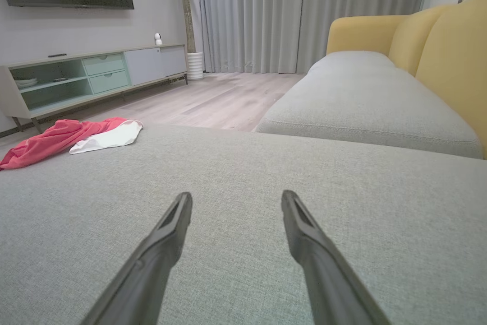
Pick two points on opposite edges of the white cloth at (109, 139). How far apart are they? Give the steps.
Actual size ≈ 14.1 cm
Opposite edges: (80, 152), (142, 126)
Size in pixels = sqrt((142 - 80)^2 + (152 - 126)^2) = 67 px
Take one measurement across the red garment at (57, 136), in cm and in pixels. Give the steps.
Actual size ≈ 5.2 cm
Opposite edges: (53, 126), (63, 150)
Size in pixels = sqrt((63 - 53)^2 + (150 - 126)^2) = 26 px
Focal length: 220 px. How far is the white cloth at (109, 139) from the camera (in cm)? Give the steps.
Distance = focal length * actual size / size in pixels = 220 * 14.1 / 67 = 46.3 cm
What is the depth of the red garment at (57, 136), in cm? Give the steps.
Distance = focal length * actual size / size in pixels = 220 * 5.2 / 26 = 44.0 cm
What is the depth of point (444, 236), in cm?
19.7
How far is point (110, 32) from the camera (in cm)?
231.4
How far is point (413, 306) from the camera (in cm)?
15.3
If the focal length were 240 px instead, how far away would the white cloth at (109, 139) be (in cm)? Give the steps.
Distance = focal length * actual size / size in pixels = 240 * 14.1 / 67 = 50.5 cm
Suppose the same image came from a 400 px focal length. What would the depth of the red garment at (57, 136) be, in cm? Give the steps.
Distance = focal length * actual size / size in pixels = 400 * 5.2 / 26 = 80.0 cm
